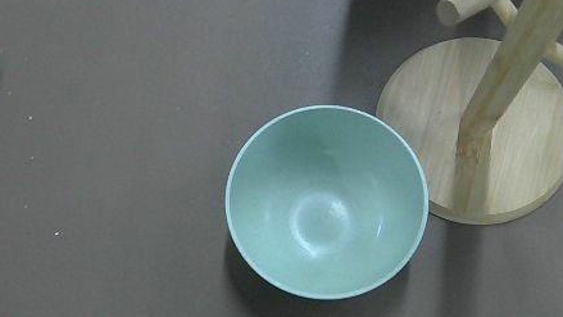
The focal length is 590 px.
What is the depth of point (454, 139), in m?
0.451
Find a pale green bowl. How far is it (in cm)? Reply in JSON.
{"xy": [325, 203], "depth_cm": 44.3}
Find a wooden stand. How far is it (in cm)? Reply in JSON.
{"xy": [496, 130], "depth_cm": 45.0}
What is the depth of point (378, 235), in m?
0.423
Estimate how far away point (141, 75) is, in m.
0.492
